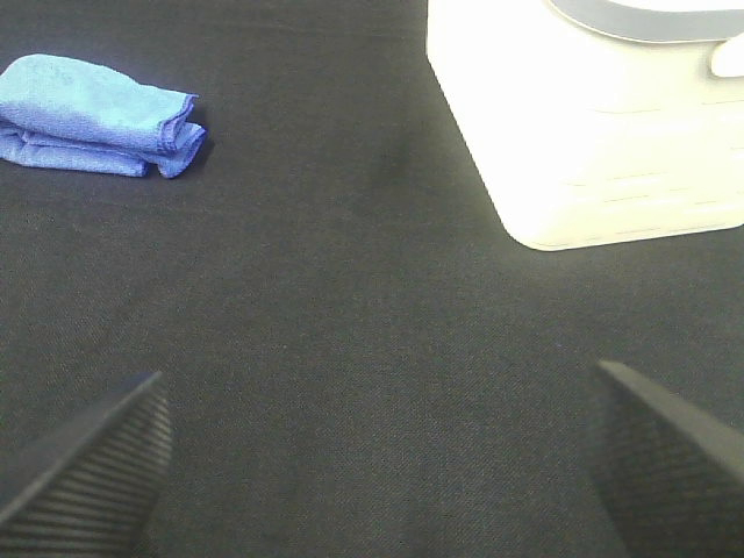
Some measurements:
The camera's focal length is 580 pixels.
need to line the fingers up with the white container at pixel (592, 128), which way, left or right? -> right
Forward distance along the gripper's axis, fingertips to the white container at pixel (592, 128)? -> 25.8 centimeters
